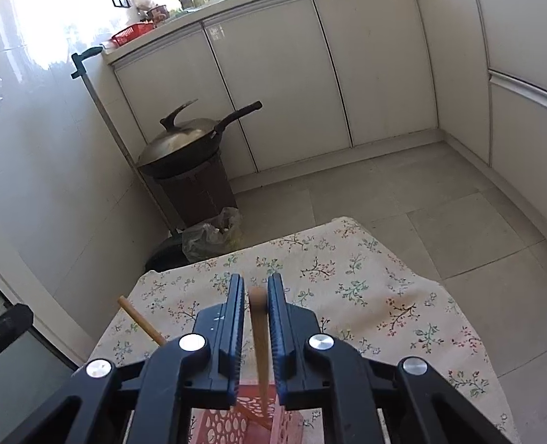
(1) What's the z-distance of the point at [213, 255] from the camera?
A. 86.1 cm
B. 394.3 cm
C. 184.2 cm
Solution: A
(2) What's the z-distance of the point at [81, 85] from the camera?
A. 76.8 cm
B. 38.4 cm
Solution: A
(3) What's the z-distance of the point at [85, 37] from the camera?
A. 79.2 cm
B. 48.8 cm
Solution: A
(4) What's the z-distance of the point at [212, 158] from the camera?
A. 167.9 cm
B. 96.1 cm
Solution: B
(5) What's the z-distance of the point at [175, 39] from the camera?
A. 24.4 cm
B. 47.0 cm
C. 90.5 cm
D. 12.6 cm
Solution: C
